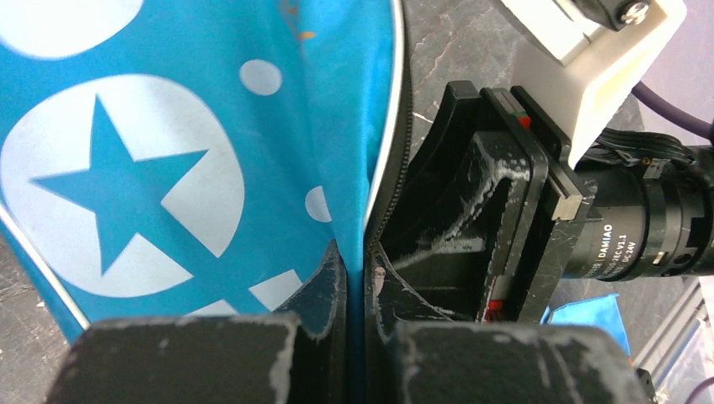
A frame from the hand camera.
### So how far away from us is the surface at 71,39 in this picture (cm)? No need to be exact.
Roughly 18cm.

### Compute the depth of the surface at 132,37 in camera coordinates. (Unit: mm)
I'd estimate 186mm.

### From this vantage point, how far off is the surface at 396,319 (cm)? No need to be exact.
About 7cm from the camera.

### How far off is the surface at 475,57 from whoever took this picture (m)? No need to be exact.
I'd estimate 0.34m.

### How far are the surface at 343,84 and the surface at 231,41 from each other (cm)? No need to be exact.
Just about 10cm.

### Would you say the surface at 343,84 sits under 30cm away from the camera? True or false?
true

